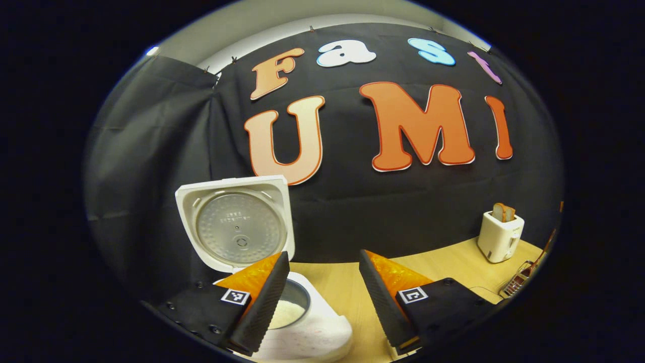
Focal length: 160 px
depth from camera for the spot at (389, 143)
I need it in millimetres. Approximately 410 mm.
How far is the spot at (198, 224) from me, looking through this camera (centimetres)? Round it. Approximately 26 cm.
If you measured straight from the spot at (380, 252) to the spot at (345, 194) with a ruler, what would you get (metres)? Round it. Approximately 0.28 m.
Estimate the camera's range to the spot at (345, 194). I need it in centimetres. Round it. Approximately 48 cm.
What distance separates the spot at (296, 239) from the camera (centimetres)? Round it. Approximately 57 cm.
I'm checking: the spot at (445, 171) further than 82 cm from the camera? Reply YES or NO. NO.
